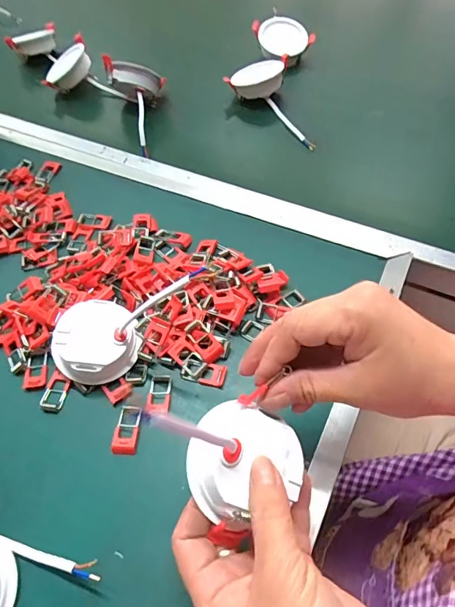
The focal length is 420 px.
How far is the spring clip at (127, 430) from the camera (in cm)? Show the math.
Edges: (130, 406), (122, 455)
Physical size ≈ 3.8 cm
Apparent size = √((130 - 122)² + (455 - 406)²) = 50 px
Depth = focal length · physical size / apparent size = 420 · 3.8 / 50 = 31.9 cm
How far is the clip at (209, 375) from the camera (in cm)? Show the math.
Edges: (194, 379), (222, 386)
Physical size ≈ 2.4 cm
Apparent size = √((222 - 194)² + (386 - 379)²) = 29 px
Depth = focal length · physical size / apparent size = 420 · 2.4 / 29 = 34.8 cm
